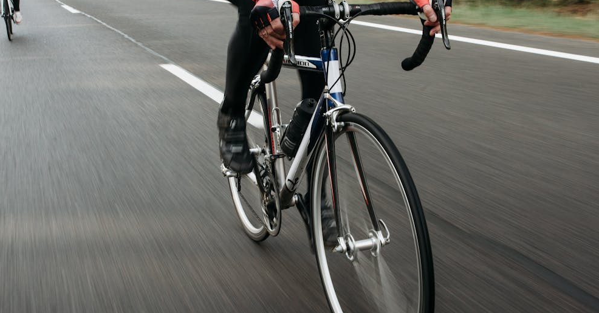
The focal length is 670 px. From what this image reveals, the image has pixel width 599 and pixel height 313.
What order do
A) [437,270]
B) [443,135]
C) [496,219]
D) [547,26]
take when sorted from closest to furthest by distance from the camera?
[437,270]
[496,219]
[443,135]
[547,26]

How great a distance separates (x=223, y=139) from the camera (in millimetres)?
3065

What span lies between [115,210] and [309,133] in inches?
65.9

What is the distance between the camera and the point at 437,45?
812cm

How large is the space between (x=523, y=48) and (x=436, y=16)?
19.9 feet

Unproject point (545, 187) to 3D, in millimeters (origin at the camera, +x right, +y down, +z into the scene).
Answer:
(1329, 168, 3628)

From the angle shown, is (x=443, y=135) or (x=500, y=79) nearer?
(x=443, y=135)

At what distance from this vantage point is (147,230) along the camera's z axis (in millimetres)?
3290

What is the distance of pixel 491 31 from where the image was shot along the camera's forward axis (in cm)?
912

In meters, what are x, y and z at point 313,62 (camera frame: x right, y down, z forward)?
(0.05, -0.32, 2.27)

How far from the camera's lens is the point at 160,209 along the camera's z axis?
140 inches

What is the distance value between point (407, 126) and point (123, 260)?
2.60 metres

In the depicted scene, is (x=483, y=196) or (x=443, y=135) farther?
(x=443, y=135)

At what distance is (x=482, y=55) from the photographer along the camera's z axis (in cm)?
744

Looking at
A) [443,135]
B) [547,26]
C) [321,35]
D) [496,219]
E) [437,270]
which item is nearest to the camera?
[321,35]

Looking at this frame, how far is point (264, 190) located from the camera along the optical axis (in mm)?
2966

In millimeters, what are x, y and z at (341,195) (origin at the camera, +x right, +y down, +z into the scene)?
(138, 127, 2204)

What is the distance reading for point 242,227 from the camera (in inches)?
130

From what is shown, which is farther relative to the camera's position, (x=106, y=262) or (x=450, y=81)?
(x=450, y=81)

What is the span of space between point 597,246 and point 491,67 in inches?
162

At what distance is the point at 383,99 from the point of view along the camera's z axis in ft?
19.0

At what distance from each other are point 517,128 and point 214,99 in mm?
2754

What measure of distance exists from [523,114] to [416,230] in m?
3.55
